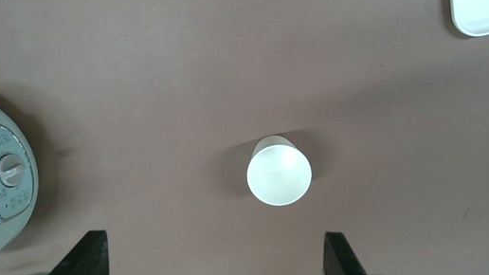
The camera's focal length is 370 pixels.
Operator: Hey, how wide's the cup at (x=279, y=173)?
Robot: The cup at (x=279, y=173) is approximately 7.9 cm in width.
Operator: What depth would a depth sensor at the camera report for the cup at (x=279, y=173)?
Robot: The distance from the camera to the cup at (x=279, y=173) comes out to 43.7 cm.
